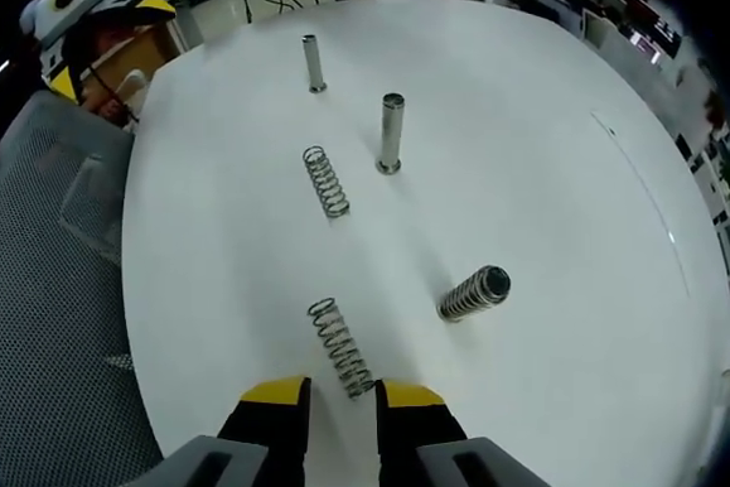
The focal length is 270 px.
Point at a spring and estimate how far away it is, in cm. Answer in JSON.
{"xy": [356, 377], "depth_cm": 13.2}
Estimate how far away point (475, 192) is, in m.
0.161
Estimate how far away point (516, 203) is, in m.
0.156
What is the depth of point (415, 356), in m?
0.132
